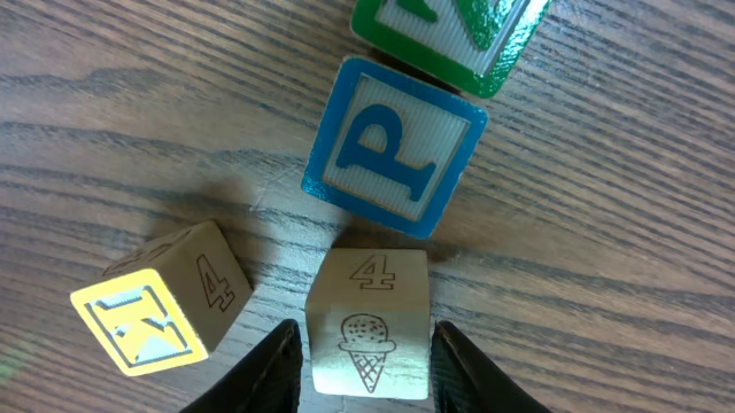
gripper-frame offset to the blue-lettered block at (399, 133) - 0.01m right, 0.05m up, 0.00m back
